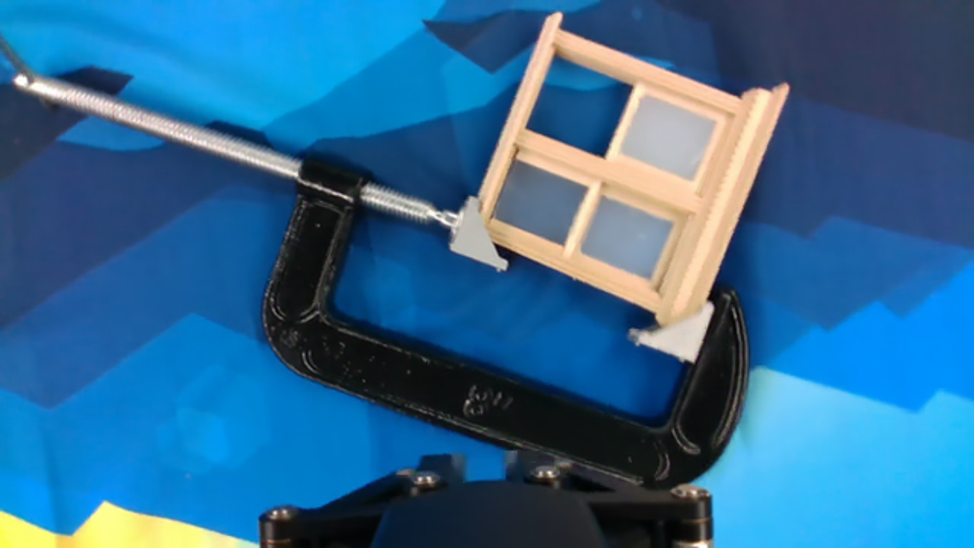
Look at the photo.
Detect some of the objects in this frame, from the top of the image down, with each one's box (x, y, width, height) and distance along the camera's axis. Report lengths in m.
small wooden window frame: [479, 12, 309, 312], 0.413 m
black metal c-clamp: [0, 37, 749, 450], 0.425 m

